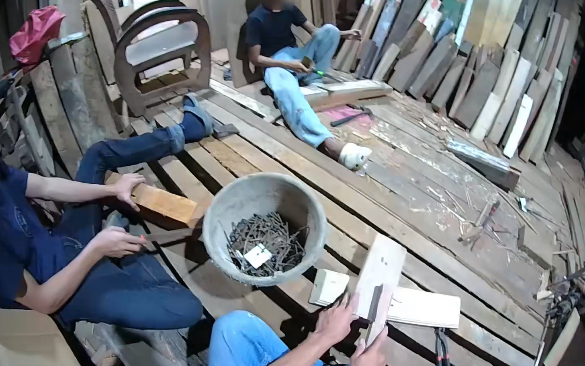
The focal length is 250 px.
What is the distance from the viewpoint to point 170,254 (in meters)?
0.708

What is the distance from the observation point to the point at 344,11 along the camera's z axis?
2165mm

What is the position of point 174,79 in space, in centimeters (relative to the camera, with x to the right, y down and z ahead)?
(-84.9, -73.7, 150.7)

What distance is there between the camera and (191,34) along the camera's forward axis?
1195mm

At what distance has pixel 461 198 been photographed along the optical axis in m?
1.000

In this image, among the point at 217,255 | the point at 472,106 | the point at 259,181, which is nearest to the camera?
the point at 217,255

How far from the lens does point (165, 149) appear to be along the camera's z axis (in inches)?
35.49

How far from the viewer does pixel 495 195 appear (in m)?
1.014

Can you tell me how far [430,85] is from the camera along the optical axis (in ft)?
4.843

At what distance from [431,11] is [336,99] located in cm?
112.1

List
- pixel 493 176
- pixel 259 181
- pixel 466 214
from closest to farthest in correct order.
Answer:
pixel 259 181, pixel 466 214, pixel 493 176

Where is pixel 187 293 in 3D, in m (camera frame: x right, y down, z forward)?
(-0.309, 0.322, 0.626)

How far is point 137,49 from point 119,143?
2.153 ft

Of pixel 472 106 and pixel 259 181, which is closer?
pixel 259 181

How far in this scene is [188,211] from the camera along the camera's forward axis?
686mm

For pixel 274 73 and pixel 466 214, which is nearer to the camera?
pixel 466 214

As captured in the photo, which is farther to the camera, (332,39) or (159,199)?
(332,39)

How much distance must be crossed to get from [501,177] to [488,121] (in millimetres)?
536

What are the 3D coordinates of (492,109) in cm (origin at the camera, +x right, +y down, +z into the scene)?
(140.5, -52.9, 126.6)

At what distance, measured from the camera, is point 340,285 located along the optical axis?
63.8 centimetres

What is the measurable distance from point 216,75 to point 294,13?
0.661 meters

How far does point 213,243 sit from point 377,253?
43.0 cm

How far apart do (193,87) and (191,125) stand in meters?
0.470
